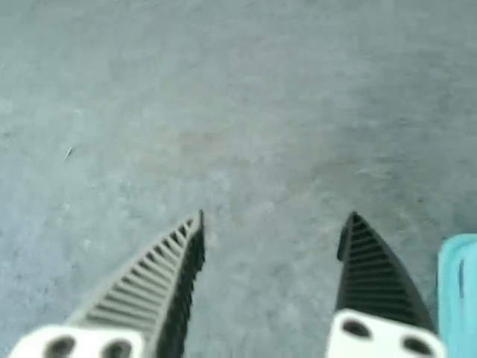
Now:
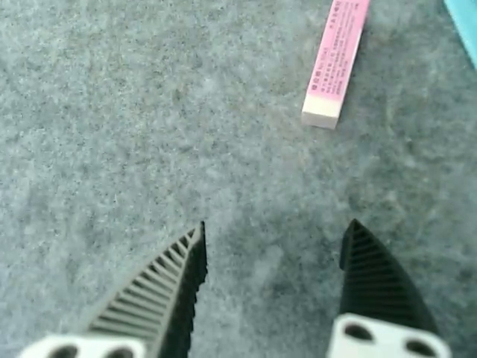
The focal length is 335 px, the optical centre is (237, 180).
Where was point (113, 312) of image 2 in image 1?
on the gripper
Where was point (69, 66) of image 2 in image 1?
hidden
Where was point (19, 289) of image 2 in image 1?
out of view
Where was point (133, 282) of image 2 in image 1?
on the gripper
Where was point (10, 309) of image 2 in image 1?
out of view
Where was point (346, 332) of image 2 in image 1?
on the gripper
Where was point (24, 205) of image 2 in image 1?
out of view
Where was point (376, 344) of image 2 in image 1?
on the gripper
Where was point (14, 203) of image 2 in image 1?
out of view
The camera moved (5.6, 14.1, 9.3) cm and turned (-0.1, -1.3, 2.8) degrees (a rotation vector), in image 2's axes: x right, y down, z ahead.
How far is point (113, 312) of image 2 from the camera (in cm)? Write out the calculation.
Same point in image 1: it moves with the camera, so can't triangulate
Depth by eye ≈ 8.4 cm
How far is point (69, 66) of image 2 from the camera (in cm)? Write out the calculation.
Same point in image 1: hidden, so can't triangulate
Depth by eye ≈ 17.6 cm
